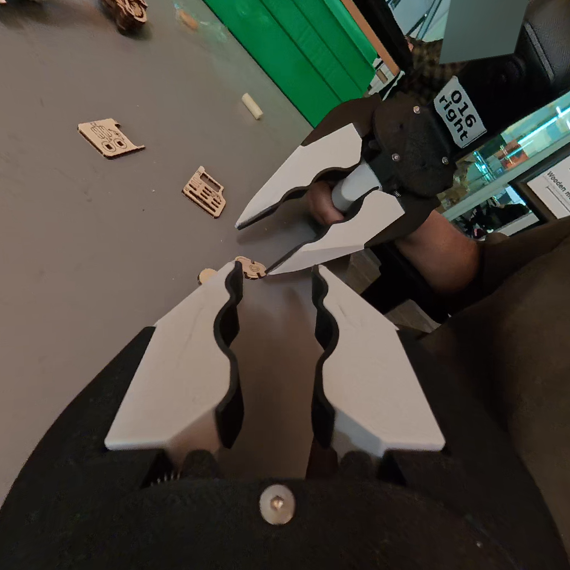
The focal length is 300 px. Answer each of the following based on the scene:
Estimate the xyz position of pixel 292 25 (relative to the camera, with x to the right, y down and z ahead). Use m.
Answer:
(0.008, -0.311, 0.380)

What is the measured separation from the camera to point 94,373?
0.12 metres

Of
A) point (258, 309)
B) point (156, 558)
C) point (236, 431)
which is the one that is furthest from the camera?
point (258, 309)

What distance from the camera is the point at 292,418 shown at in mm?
177

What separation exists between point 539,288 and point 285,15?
40.2cm

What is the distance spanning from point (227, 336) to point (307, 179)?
0.13 meters

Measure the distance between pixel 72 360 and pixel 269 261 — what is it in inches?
5.64

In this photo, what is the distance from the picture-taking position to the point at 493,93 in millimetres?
173

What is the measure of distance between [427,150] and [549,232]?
0.20 metres

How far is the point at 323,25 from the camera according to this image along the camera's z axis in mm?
371

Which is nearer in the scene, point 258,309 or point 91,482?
point 91,482

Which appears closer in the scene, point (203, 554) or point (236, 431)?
point (203, 554)

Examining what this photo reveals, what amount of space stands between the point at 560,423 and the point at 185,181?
27.1cm

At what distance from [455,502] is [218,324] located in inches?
2.84

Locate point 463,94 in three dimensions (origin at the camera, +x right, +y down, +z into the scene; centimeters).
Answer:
(10.8, -11.5, 19.0)

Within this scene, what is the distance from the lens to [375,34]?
1.39 m

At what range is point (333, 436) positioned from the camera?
0.237 ft

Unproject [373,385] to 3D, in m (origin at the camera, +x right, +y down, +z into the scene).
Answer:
(0.022, 0.025, 0.075)

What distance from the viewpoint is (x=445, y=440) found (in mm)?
63

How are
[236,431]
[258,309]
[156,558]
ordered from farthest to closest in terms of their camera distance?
[258,309], [236,431], [156,558]

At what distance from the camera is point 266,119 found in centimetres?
35.3

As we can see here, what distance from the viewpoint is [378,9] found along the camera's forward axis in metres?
1.30
